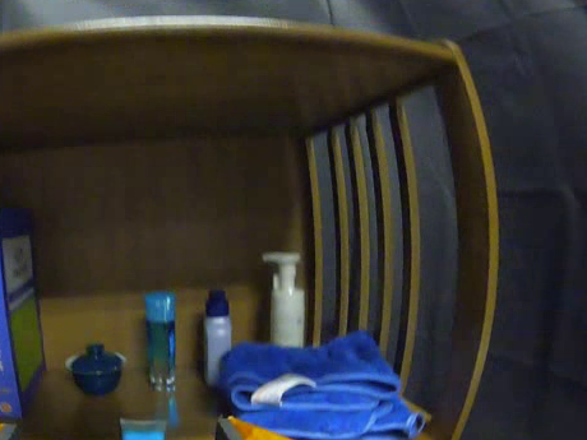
(1) What's farther from the viewpoint: the folded blue towel at (322, 389) or the small dark blue lidded bowl at (97, 367)?
Solution: the small dark blue lidded bowl
(2) What's farther from the viewpoint: the surface at (438, 330) or the tall teal bottle at (160, 338)?
Solution: the surface at (438, 330)
(3) What's farther from the viewpoint: the surface at (392, 424) or the white pump bottle at (285, 301)?
Solution: the white pump bottle at (285, 301)
(4) What's farther from the viewpoint: the surface at (213, 427) or the surface at (36, 188)?
Solution: the surface at (36, 188)
(5) What's farther from the viewpoint: the surface at (104, 24) or the surface at (401, 256)?
Solution: the surface at (401, 256)
(6) What depth would a depth sensor at the camera report for the surface at (193, 417) in cm? Roughly is fine.
Solution: about 39 cm
(7) what is distance between the white pump bottle at (285, 301) and the small dark blue lidded bowl at (97, 367)
Answer in cm. Roughly is fine.
Solution: about 25 cm
(8) Work out how far the surface at (438, 330) is from the tall teal bottle at (160, 338). Answer in cm. Roughly is fine.
Solution: about 82 cm
